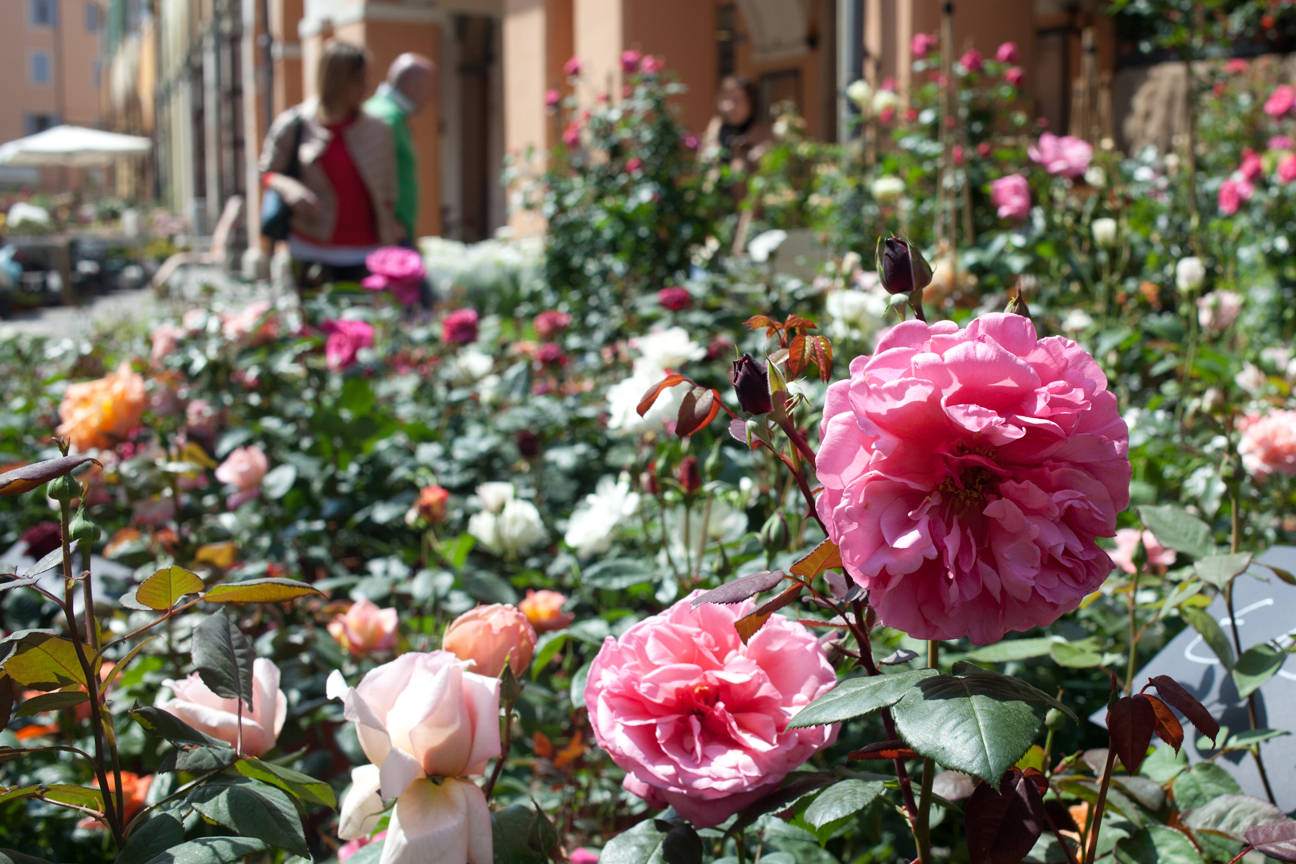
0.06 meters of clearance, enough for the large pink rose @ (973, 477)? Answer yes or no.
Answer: No.
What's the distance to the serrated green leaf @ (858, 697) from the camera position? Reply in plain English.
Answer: The camera depth at the serrated green leaf @ (858, 697) is 0.47 meters.
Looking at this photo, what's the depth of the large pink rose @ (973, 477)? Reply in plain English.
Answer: In this image, the depth of the large pink rose @ (973, 477) is roughly 0.47 meters.
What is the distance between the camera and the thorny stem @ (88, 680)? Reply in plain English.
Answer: The z-distance from the camera to the thorny stem @ (88, 680) is 0.49 meters.
